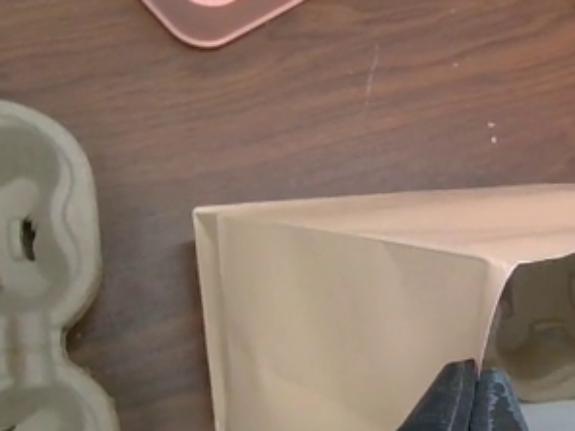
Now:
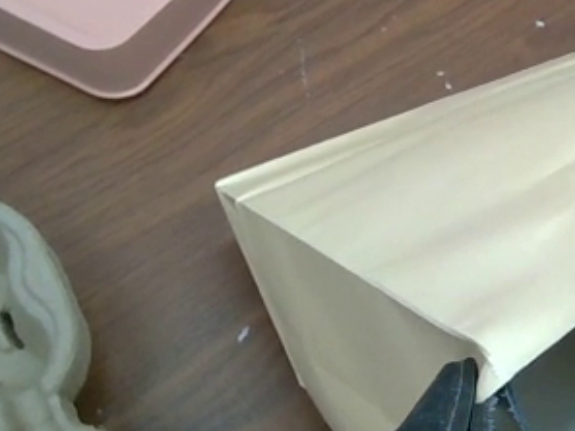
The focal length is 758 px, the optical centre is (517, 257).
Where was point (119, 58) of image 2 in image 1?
[209, 14]
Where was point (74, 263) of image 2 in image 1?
[101, 188]
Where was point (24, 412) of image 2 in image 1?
[22, 333]
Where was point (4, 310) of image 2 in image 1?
[29, 221]
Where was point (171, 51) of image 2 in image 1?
[258, 17]
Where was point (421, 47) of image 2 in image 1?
[482, 93]
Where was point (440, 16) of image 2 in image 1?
[510, 70]
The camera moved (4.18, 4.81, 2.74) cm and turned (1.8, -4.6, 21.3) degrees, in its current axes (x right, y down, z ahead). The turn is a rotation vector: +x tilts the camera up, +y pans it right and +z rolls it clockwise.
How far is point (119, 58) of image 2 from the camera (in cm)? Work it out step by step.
Same point in image 1: (209, 14)
Lens distortion: small
With the camera's turn undone = (209, 14) rotated by (-1.8, 4.6, -21.3) degrees = (219, 159)
Parallax in y = 159 - 58 = 101 px
Pixels from centre = 159 - 257 = -98 px
Depth = (focal length × move down - pixels from centre × move ahead) / parallax = (758 × 4.81 - (-98) × 2.74) / 101 = (3645.98 - (-268.52)) / 101 = 3914.5 / 101 = 38.8 cm
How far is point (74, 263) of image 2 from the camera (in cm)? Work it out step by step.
Same point in image 1: (101, 188)
Lens distortion: too large to triangulate
Estimated depth ≈ 37.5 cm
